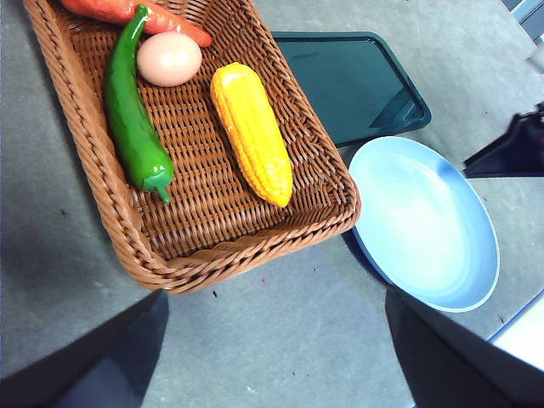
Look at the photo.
If the arms must not cross, with one working from the image's left and the other from its right, which object goes to the right arm, the green pepper @ column 130, row 115 or the corn? Answer: the corn
To put the green pepper @ column 130, row 115 at the image centre by sliding the object itself, should it move right or left? Answer: right
